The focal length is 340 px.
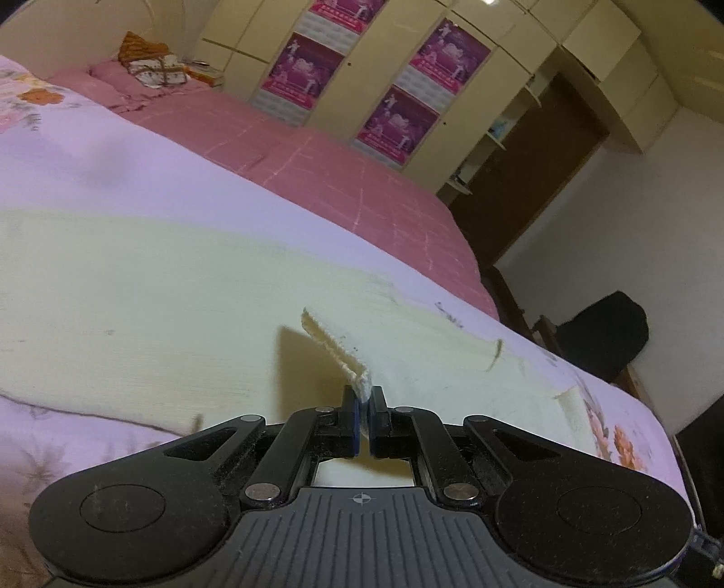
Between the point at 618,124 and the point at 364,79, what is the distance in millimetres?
2265

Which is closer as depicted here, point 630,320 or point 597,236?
point 630,320

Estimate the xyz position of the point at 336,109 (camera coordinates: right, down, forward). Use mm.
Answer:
(-161, -1365, 1951)

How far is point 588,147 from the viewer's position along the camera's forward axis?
94.51 inches

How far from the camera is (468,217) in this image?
2.934 metres

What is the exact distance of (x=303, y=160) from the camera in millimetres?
1112

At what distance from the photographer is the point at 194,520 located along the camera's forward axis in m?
0.049

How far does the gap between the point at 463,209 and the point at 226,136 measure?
7.792 feet

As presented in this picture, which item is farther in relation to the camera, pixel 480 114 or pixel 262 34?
pixel 480 114

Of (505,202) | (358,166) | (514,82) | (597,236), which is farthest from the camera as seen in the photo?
(505,202)

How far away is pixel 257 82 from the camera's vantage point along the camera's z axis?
5.783ft

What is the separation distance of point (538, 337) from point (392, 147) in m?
1.733

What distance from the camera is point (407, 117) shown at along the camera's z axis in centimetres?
201.3

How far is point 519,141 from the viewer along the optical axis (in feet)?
8.000

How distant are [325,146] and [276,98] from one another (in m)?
0.907

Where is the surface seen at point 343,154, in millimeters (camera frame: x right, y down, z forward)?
(-81, -741, 1452)

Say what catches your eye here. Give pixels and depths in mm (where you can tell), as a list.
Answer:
- pink quilted cover [326,180]: 1102 mm
- lilac floral bedspread [135,149]
- dark chair [602,334]: 1903 mm
- cream knitted garment [150,294]

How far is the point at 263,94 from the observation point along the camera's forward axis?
6.005 feet
